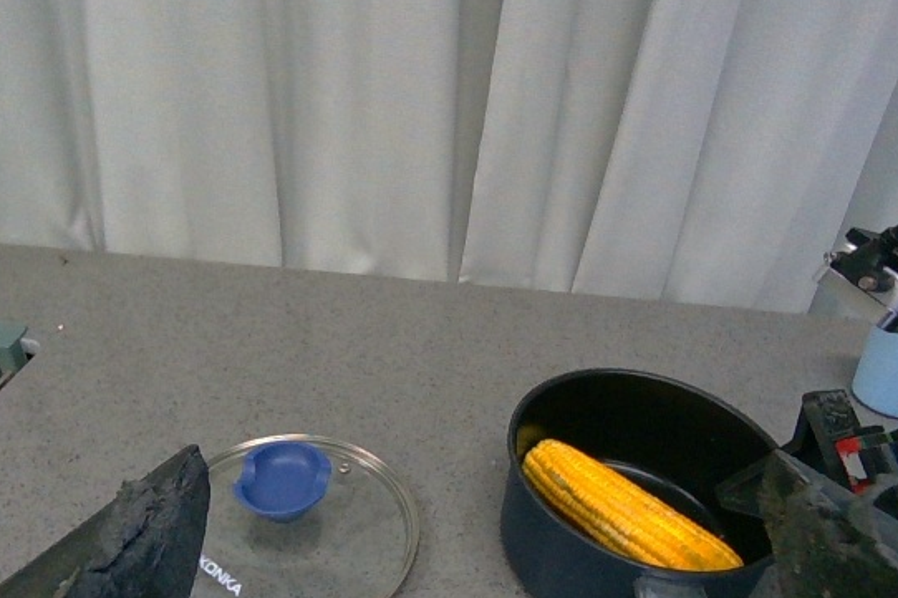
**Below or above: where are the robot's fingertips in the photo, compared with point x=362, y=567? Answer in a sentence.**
In the photo, the robot's fingertips are above point x=362, y=567.

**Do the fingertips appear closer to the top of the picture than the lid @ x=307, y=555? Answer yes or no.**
Yes.

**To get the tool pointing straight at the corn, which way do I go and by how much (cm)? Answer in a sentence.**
In the wrist camera view, aligning the jaws with the corn takes a move of 10.9 cm right and 20.7 cm down.

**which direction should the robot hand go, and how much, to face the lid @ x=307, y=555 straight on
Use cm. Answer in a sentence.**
The sideways and vertical offset from the gripper's axis to the lid @ x=307, y=555 is 8.0 cm left and 25.4 cm down.

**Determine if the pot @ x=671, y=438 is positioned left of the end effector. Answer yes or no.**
no

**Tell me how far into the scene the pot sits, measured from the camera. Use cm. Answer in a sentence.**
Measured from the camera, the pot is 46.4 cm away.

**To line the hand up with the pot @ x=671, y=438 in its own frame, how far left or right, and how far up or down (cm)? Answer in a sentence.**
The in-plane displacement from the gripper axis to the pot @ x=671, y=438 amounts to 16.8 cm right and 21.8 cm down.

